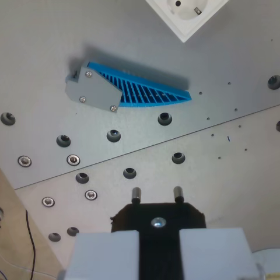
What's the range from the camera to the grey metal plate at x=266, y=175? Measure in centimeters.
Roughly 49 cm from the viewpoint.
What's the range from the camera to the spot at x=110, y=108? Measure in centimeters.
Roughly 40 cm from the viewpoint.
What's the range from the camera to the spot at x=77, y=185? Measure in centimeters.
Roughly 50 cm from the viewpoint.
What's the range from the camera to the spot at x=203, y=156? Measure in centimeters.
Roughly 47 cm from the viewpoint.
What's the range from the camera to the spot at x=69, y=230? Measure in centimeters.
Roughly 53 cm from the viewpoint.
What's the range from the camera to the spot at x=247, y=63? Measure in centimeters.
Roughly 42 cm from the viewpoint.
